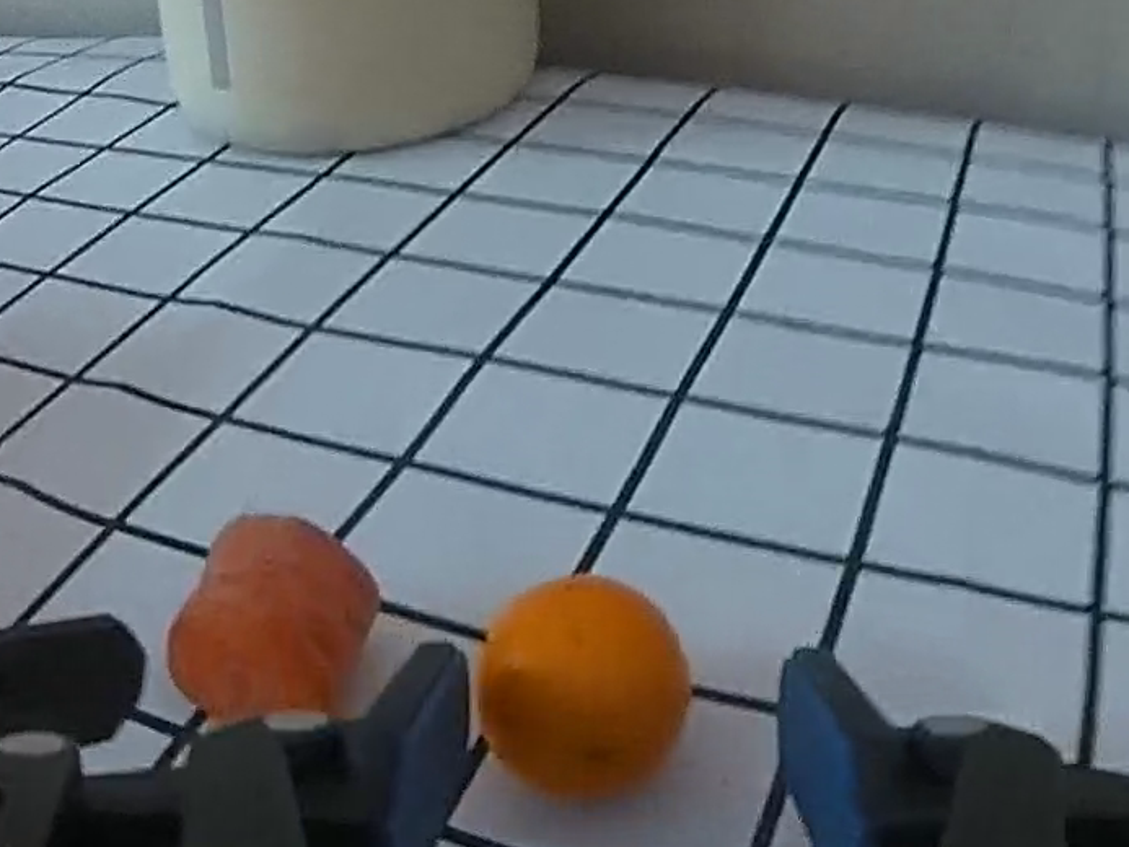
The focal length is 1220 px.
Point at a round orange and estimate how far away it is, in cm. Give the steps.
Position in the image: (585, 684)
Edges: (562, 578), (602, 802)
Apparent size = √((602 − 562)² + (802 − 578)²) = 228 px
Real size ≈ 3.4 cm
Depth = focal length × real size / apparent size = 1220 × 3.4 / 228 = 18.2 cm
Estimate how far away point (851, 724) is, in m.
0.108
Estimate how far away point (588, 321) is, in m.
0.299
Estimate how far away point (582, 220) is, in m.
0.343
